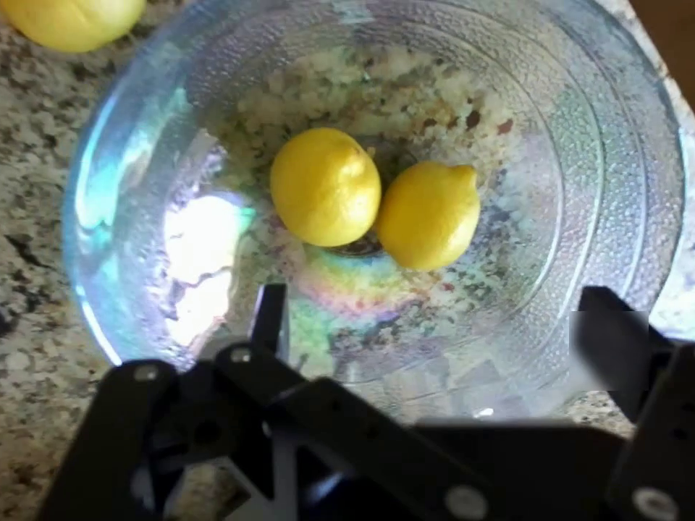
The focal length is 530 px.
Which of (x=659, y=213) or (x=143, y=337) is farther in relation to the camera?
(x=143, y=337)

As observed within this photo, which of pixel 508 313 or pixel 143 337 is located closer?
pixel 143 337

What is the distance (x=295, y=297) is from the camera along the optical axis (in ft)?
1.246

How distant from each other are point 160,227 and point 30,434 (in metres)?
0.260

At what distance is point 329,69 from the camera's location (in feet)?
0.995

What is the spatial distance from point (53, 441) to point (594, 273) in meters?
0.433

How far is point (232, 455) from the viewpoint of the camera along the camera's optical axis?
11.5cm

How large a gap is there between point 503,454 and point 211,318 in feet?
0.977

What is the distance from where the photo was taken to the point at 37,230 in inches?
13.32

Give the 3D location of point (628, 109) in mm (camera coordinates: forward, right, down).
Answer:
(244, 127, -68)

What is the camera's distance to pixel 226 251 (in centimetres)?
35.3

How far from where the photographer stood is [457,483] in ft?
0.237

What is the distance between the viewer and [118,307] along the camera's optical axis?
273 millimetres

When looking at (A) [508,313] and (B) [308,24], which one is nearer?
(B) [308,24]

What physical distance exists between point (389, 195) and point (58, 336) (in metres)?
0.263

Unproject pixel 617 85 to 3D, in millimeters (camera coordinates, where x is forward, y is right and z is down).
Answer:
(236, 119, -77)

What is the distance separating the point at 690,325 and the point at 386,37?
1.144 feet

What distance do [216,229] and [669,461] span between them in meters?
0.301

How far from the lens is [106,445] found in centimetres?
8.6

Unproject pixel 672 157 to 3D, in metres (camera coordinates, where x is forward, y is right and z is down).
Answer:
(0.245, 0.148, -0.047)

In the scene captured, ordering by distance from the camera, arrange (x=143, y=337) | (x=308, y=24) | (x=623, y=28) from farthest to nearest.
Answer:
1. (x=143, y=337)
2. (x=308, y=24)
3. (x=623, y=28)

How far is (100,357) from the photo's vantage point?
396mm

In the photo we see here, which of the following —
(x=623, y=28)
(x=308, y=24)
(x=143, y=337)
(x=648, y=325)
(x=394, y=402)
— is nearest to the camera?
(x=648, y=325)
